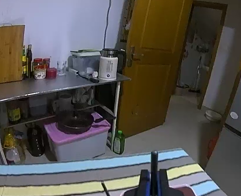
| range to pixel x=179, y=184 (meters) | 0.5 |
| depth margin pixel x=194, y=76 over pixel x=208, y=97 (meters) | 1.0 |
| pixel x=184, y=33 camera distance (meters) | 1.9 |
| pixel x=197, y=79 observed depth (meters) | 3.9 |
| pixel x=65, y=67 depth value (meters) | 1.6 |
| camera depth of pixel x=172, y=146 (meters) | 1.9 |
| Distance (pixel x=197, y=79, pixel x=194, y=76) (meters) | 0.1 |
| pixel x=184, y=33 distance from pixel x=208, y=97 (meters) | 1.5 |
